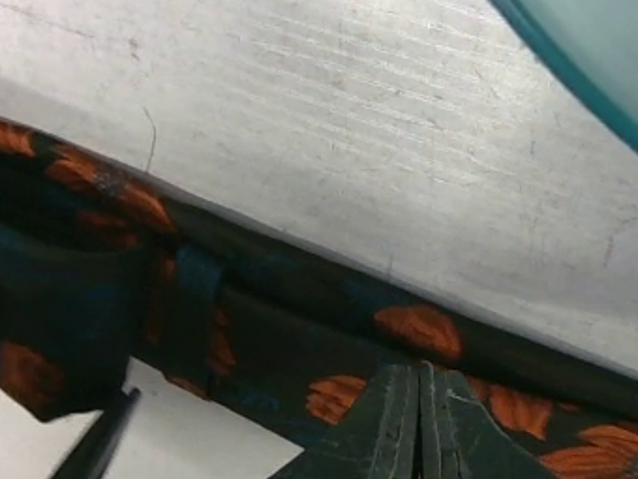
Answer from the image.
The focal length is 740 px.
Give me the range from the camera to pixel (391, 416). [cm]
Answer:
approximately 10.8 cm
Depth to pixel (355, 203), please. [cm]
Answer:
approximately 17.3 cm
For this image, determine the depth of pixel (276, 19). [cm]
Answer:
approximately 15.9 cm
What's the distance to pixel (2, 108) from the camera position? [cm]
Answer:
approximately 21.1 cm
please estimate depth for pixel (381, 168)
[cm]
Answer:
approximately 16.5 cm
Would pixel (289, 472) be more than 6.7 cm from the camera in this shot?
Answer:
yes
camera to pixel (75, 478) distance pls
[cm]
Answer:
approximately 17.1 cm
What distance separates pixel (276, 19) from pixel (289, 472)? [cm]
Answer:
approximately 10.3 cm
